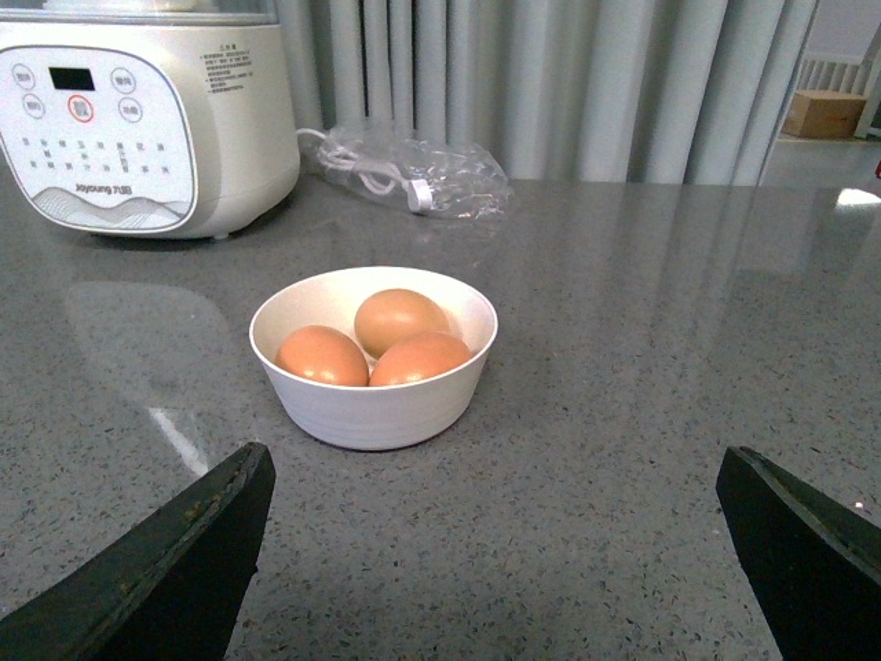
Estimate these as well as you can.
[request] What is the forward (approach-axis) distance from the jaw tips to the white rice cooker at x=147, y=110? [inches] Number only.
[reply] 13.1
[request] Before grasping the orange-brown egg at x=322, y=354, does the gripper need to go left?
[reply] Yes
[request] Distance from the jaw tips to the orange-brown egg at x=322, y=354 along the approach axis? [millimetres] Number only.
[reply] 135
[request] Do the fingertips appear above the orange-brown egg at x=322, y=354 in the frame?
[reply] No
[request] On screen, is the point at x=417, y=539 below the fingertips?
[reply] Yes
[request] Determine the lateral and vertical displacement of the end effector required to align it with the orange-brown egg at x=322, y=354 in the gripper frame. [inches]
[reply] left 2.4, down 2.4
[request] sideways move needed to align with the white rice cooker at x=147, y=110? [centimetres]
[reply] left 21.6
